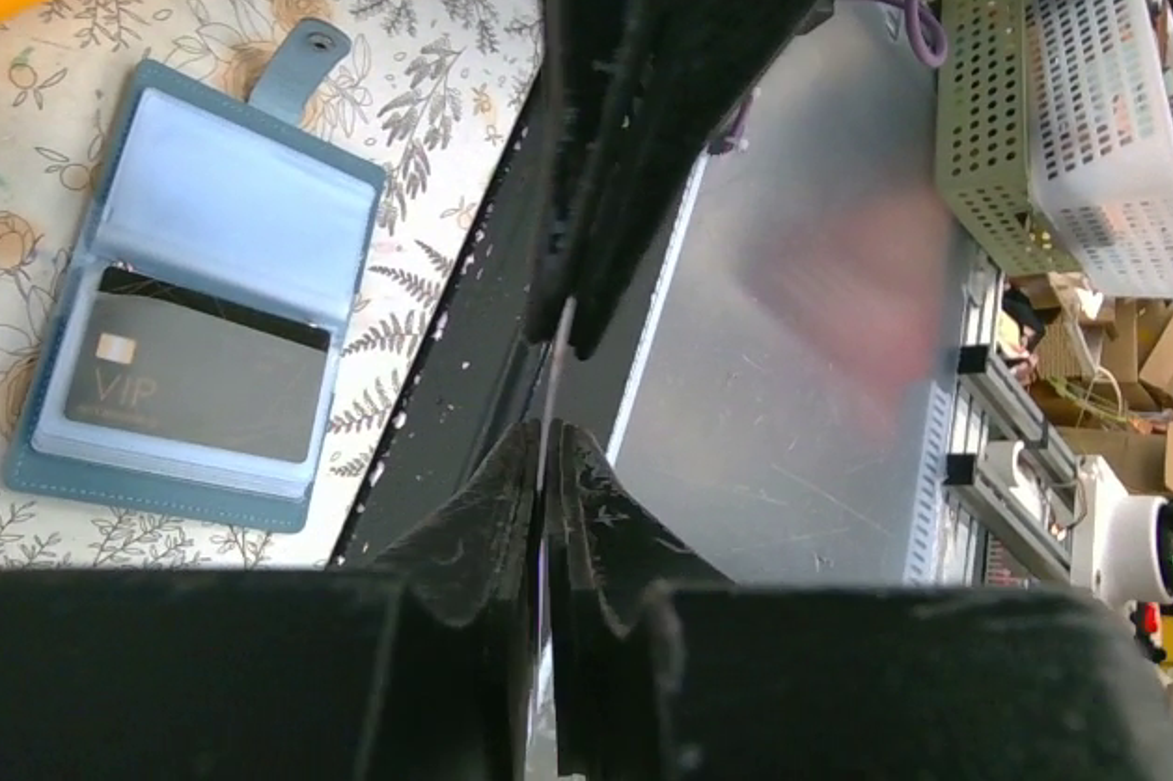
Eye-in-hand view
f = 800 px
**Question:** Size comparison in the real world: which is bigger, the black vip card or the teal card holder at x=234, y=204? Answer in JSON.
**Answer:** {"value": "teal card holder"}

**Question:** With respect to the teal card holder at x=234, y=204, what is the relative position of the black vip card at x=202, y=371 along the camera's left/right, up/down and forward/back axes? Use m. Positive means right and down and forward. Answer in JSON.
**Answer:** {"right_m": -0.005, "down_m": 0.063, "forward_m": -0.016}

